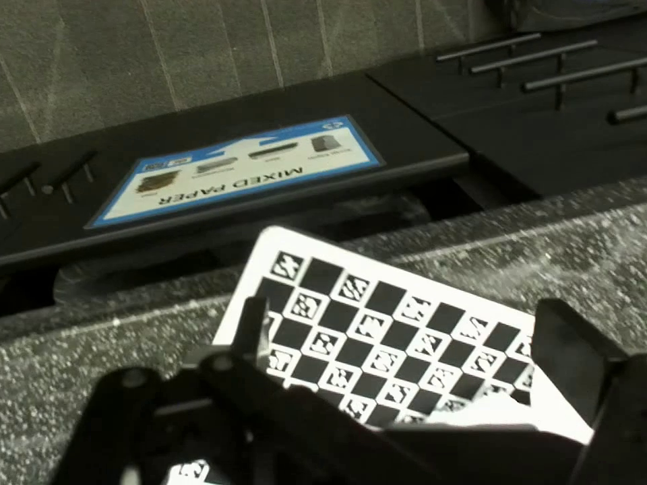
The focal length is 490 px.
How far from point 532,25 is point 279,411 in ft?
3.218

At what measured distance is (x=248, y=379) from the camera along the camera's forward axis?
0.356 ft

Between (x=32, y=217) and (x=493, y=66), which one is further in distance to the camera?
(x=493, y=66)

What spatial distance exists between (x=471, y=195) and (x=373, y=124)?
8.30 inches

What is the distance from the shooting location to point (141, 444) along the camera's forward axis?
89 mm

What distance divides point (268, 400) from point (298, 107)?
0.715m

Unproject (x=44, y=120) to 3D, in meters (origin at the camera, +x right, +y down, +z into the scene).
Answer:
(-0.580, -0.253, 1.013)

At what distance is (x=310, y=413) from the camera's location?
0.090 m

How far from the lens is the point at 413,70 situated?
846mm

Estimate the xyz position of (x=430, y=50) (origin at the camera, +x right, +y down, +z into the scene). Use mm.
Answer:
(221, -396, 1030)

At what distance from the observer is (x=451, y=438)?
93 mm

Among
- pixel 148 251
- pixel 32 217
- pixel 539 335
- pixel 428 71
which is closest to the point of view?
pixel 539 335

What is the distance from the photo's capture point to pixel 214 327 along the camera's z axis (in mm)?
287

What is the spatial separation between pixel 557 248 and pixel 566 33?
29.89 inches

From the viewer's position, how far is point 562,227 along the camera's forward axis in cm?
29.1

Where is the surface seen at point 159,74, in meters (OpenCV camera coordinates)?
(-0.334, -0.342, 0.997)

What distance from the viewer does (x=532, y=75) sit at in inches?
24.70

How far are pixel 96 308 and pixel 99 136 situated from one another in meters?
0.746

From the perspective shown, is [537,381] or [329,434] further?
[537,381]

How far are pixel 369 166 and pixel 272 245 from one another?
0.228m

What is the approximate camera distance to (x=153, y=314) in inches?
11.02

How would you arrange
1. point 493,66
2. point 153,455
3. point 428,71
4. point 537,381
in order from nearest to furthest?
point 153,455 → point 537,381 → point 493,66 → point 428,71

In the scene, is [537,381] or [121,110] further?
[121,110]
